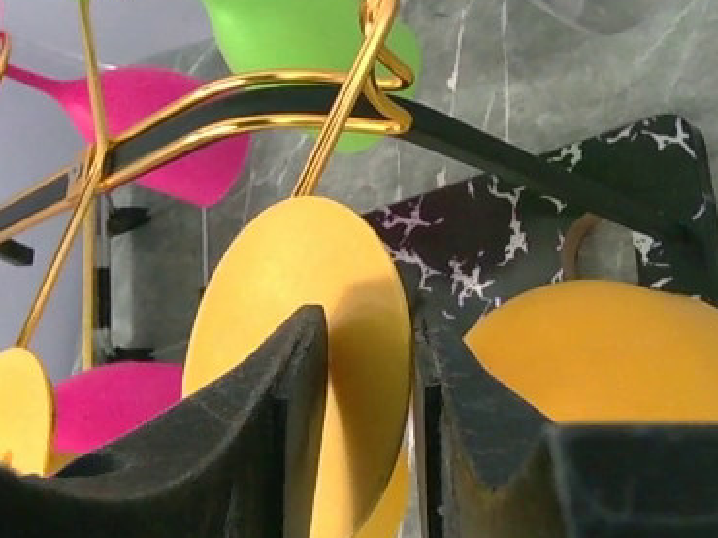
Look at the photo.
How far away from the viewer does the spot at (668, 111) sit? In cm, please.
42.5 cm.
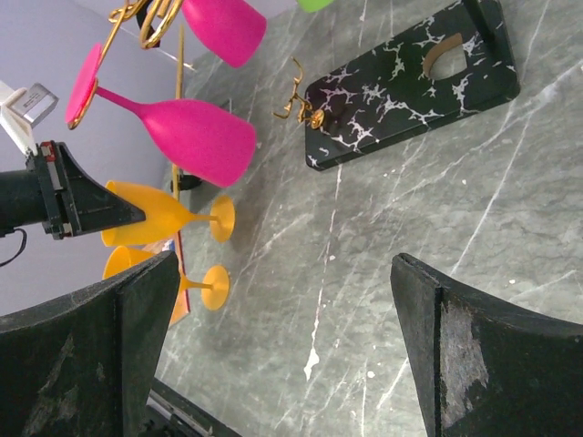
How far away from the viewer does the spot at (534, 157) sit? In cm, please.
33.0 cm.
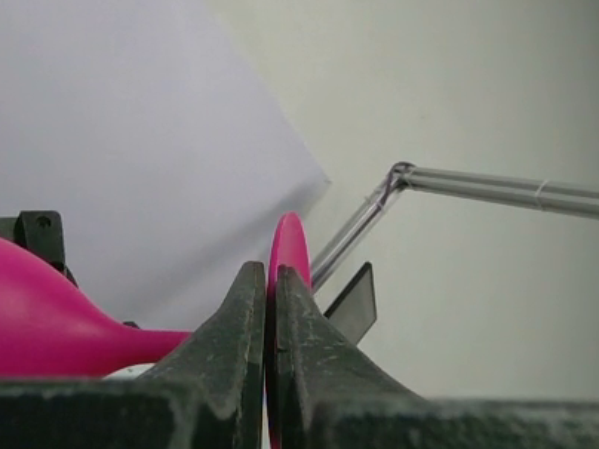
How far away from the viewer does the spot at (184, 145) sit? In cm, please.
93.2 cm.
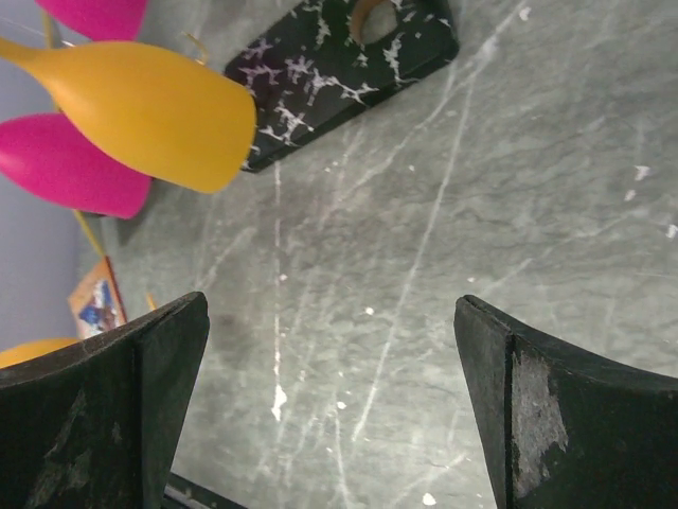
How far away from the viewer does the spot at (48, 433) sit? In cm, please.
6.6 cm.
